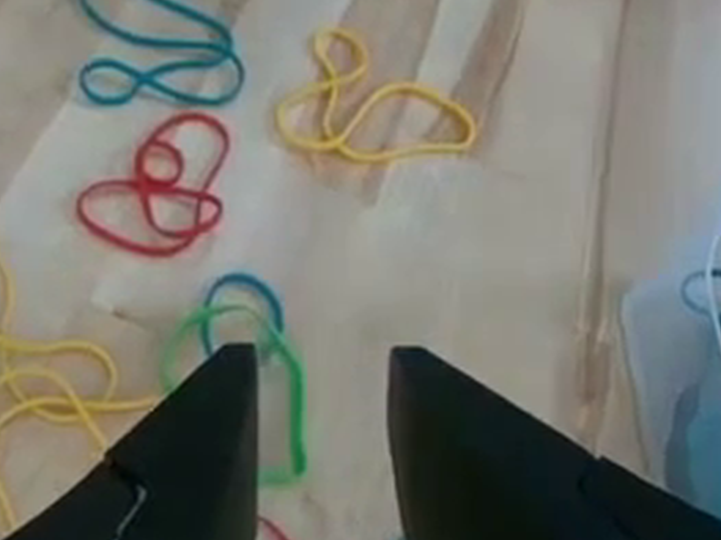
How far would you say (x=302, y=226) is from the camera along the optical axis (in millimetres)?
355

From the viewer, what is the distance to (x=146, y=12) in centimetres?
38.4

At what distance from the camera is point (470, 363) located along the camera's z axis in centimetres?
34.9

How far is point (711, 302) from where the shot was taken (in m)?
0.40

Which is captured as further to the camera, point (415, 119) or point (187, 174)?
point (415, 119)

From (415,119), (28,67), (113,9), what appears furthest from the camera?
(415,119)

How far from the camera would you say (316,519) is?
0.30 m

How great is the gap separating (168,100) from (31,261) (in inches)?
3.80

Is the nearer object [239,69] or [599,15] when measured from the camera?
[239,69]

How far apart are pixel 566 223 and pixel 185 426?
344 millimetres

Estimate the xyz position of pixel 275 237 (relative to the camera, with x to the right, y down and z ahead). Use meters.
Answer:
(-0.034, -0.013, 0.348)

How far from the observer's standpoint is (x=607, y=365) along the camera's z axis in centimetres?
37.2

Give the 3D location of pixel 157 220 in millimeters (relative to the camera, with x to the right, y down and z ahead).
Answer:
(-77, -19, 333)

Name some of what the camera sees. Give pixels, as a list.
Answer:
- green band (242, 335)

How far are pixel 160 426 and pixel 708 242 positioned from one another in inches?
15.54

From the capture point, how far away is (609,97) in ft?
1.52

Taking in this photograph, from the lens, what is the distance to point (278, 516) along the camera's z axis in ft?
0.96

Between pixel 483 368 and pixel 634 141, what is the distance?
0.17 meters
